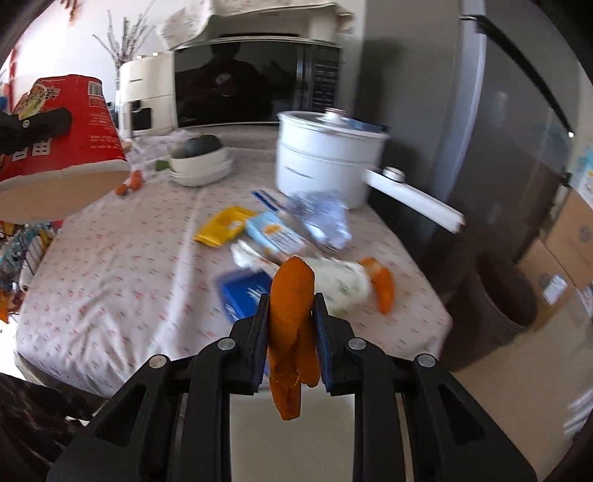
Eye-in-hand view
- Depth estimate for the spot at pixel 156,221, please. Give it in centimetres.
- 40.8cm
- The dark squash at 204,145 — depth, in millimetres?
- 495mm
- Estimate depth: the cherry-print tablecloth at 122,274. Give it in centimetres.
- 29.7cm
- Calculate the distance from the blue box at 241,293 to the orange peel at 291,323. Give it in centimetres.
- 15.2cm
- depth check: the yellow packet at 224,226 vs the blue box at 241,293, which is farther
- the yellow packet
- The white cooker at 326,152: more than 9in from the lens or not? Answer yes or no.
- yes
